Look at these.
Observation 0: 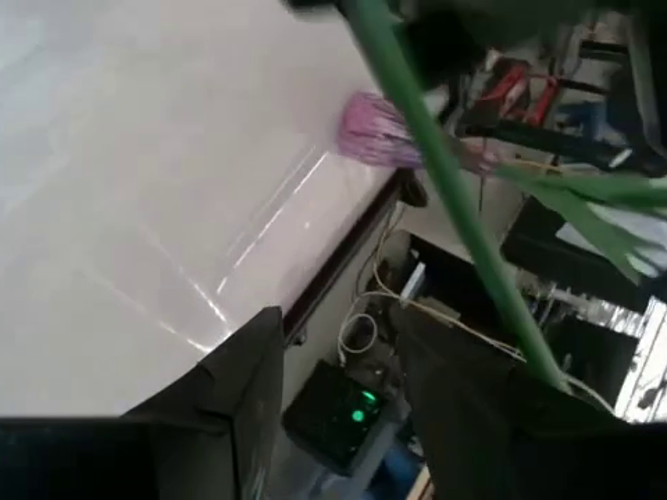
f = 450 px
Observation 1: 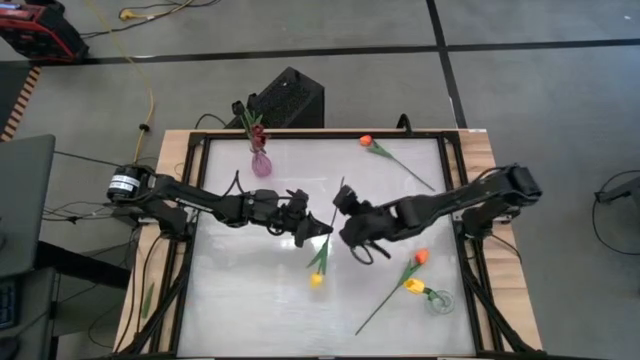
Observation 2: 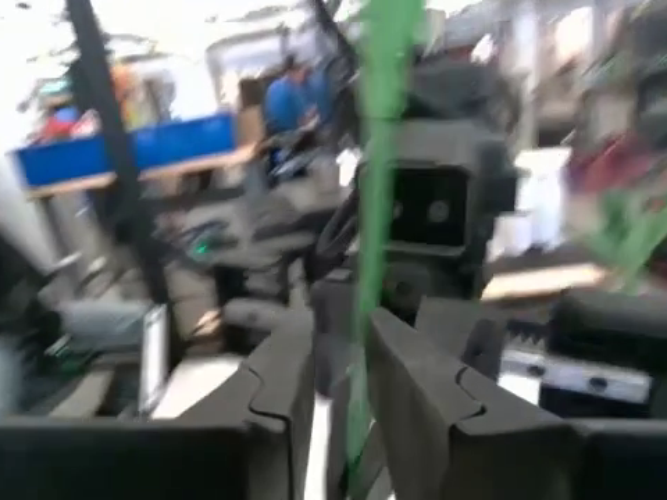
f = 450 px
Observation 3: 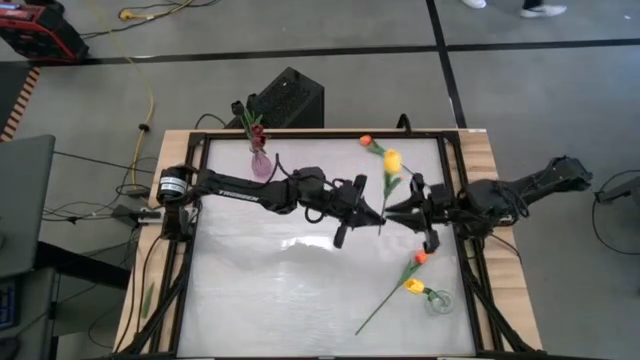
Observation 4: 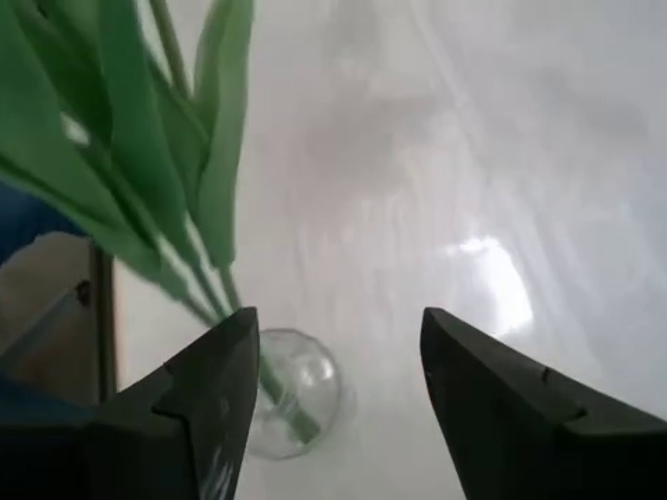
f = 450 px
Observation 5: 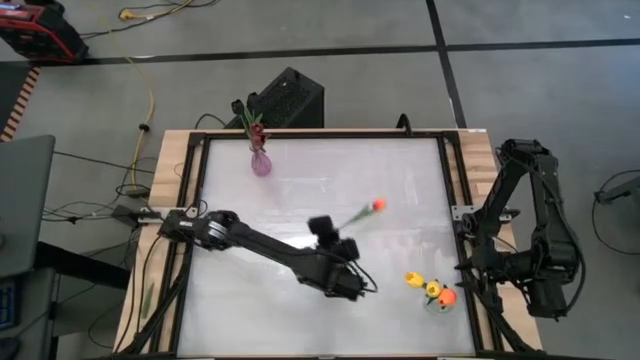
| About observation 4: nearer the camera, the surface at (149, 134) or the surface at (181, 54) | The surface at (149, 134). |
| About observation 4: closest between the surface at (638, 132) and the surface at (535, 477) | The surface at (535, 477). |
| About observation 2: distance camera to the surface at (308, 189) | 1310 millimeters. |
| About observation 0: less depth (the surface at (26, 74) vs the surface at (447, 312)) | The surface at (26, 74). |
